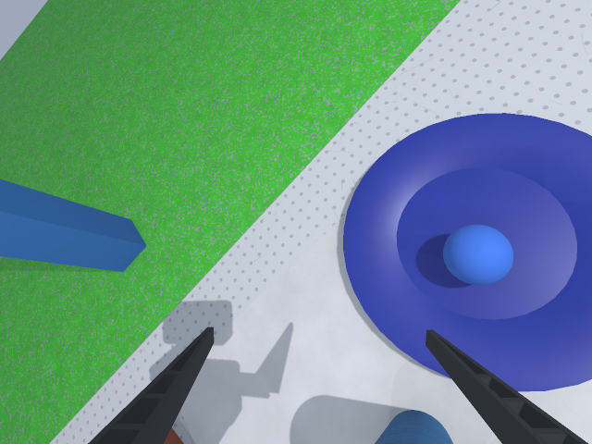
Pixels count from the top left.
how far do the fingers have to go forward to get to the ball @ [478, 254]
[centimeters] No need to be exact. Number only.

11

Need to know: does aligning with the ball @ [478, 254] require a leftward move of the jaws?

Nope

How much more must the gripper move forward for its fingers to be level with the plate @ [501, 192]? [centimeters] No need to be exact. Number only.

16

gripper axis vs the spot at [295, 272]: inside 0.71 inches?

Nope

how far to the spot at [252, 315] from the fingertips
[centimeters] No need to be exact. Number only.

24

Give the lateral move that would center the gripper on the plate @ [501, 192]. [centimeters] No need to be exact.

right: 18

